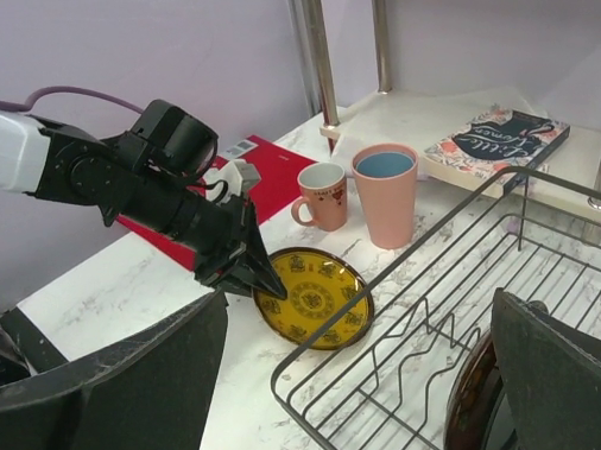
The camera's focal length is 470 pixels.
the cup located at column 380, row 189 breadth (mm) = 71
the cup located at column 380, row 189 vs the rack located at column 369, row 400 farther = cup
the black-yellow plate camera range (mm) = 574
longest extent of the cup located at column 380, row 189 (mm) = 143
